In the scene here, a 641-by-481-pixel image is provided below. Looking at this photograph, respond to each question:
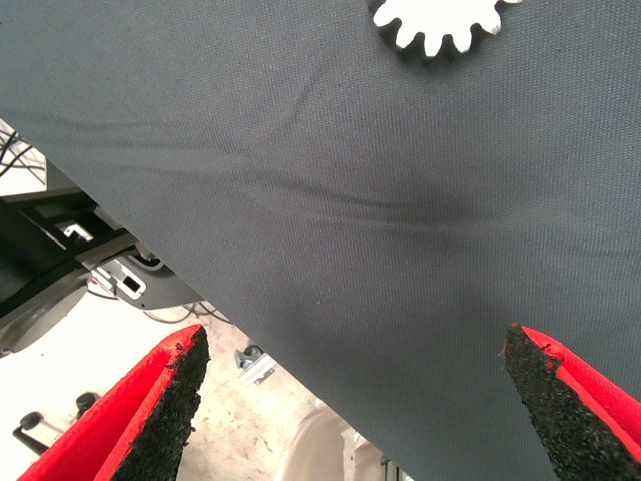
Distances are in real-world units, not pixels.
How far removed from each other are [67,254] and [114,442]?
457 mm

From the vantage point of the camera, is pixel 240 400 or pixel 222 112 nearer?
pixel 222 112

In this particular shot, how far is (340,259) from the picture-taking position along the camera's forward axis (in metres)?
0.158

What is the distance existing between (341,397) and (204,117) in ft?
0.452

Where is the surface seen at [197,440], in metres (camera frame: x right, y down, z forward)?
(-0.521, 0.795, 1.579)

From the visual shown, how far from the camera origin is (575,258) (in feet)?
0.465

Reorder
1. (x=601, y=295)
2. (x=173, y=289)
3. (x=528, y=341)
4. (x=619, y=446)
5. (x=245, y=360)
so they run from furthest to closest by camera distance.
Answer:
(x=245, y=360)
(x=173, y=289)
(x=601, y=295)
(x=528, y=341)
(x=619, y=446)

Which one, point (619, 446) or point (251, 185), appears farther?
point (251, 185)

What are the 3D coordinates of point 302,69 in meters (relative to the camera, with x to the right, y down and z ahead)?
(-0.007, -0.061, 0.132)

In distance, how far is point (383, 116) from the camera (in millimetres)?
134

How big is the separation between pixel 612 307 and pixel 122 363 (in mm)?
1592

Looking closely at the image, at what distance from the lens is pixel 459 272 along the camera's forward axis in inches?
5.96

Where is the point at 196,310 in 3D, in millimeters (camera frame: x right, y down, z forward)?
(-432, 213, 1310)

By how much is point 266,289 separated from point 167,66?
0.309 feet

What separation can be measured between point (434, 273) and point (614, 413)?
0.291 ft

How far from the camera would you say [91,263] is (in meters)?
0.510

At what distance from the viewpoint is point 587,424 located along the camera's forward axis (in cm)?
6.8

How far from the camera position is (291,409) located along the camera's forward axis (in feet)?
4.660

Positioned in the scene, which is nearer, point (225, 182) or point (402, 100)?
point (402, 100)

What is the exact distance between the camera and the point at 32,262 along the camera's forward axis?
0.395 m

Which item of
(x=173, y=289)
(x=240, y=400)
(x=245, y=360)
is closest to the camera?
(x=173, y=289)

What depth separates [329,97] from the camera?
134 mm

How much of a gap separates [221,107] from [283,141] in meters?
0.026
